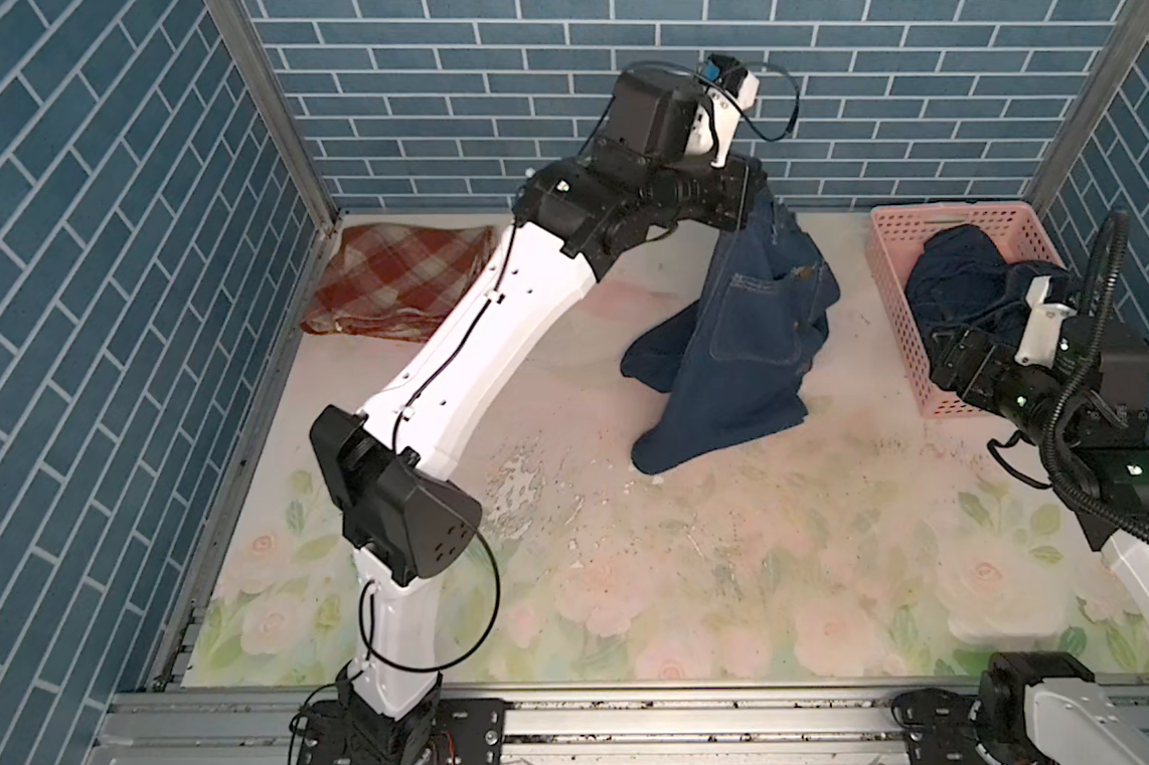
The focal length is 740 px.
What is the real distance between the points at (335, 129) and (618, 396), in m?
0.602
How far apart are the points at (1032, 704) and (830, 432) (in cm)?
39.1
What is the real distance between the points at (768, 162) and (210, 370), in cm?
85.1
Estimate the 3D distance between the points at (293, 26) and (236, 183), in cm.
23.0
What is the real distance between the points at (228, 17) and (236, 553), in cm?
67.9
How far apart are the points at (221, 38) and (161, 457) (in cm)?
54.6
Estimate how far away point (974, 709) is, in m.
0.760
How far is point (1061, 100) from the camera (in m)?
1.122
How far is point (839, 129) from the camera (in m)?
1.153
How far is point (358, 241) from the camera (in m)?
1.132
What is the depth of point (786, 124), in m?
0.604
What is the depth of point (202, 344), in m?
0.935
